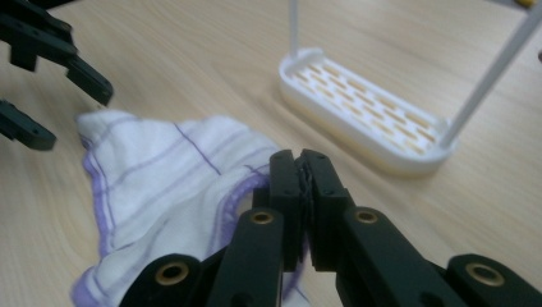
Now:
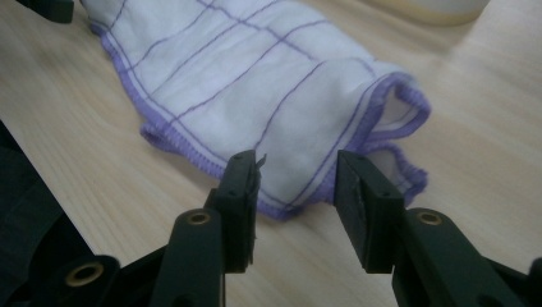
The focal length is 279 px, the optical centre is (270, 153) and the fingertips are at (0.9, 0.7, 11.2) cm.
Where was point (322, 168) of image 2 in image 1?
out of view
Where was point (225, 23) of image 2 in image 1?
[194, 159]
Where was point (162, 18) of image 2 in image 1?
[141, 145]
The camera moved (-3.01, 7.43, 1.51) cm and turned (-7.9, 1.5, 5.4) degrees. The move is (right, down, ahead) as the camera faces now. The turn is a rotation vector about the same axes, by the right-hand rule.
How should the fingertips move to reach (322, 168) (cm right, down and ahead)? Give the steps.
Match in image 1: out of view, so can't triangulate
Depth ≈ 12.4 cm
Right of the camera = (x - centre x) * depth / focal length = (322 - 270) * 12.4 / 279 = 2.3 cm
Down from the camera = (y - centre y) * depth / focal length = (168 - 153) * 12.4 / 279 = 0.7 cm
Offset = (right, down, depth) - fingertips = (2.3, 0.7, 12.4) - (0.9, 0.7, 11.2) = (1.4, 0.0, 1.2) cm
Between the fingers? maybe
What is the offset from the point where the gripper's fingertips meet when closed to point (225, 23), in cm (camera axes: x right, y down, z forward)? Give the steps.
Match in image 1: (194, 159)
Lens distortion: small
With the camera's turn undone = (194, 159) rotated by (7.9, -1.5, -5.4) degrees = (185, 128)
Shift in y = 128 - 23 = 105 px
Pixels from centre = 128 - 153 = -25 px
Depth = (focal length * move down - pixels from centre * move ahead) / shift = (279 * 7.43 - (-25) * 1.51) / 105 = (2072.97 - (-37.75)) / 105 = 2110.72 / 105 = 20.1 cm
Right of the camera = (x - centre x) * depth / focal length = (225 - 270) * 20.1 / 279 = -3.2 cm
Down from the camera = (y - centre y) * depth / focal length = (23 - 153) * 20.1 / 279 = -9.4 cm
Offset = (right, down, depth) - fingertips = (-3.2, -9.4, 20.1) - (0.9, 0.7, 11.2) = (-4.1, -10.1, 8.9) cm
Between the fingers? no
